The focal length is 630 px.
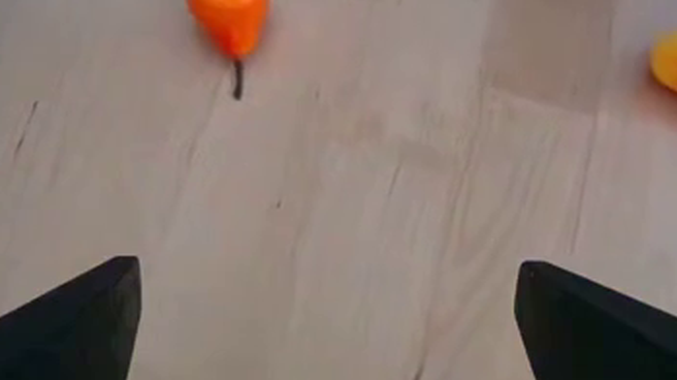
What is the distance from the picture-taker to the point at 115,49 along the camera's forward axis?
24.1cm

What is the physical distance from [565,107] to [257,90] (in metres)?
0.12

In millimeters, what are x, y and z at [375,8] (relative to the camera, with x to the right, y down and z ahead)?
(14, -73, 255)

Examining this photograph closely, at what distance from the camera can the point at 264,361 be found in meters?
0.21

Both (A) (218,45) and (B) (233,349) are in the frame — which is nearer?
(B) (233,349)

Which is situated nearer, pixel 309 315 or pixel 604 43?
pixel 309 315

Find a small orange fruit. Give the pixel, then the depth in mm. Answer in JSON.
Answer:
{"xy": [227, 0], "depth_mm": 223}

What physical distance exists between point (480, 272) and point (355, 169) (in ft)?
0.19

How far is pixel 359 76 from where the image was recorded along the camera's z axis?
9.69 inches

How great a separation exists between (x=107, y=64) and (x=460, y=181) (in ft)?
0.47

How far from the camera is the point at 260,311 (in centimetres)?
21.8

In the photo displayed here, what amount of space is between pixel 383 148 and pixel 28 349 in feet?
0.60

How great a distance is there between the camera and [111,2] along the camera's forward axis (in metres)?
0.25

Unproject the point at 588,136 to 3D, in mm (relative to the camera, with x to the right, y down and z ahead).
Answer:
(93, -20, 247)

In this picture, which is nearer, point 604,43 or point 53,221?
point 53,221

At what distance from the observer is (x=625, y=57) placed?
0.26 meters

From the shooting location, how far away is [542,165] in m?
0.24

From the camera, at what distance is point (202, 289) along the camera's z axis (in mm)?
218
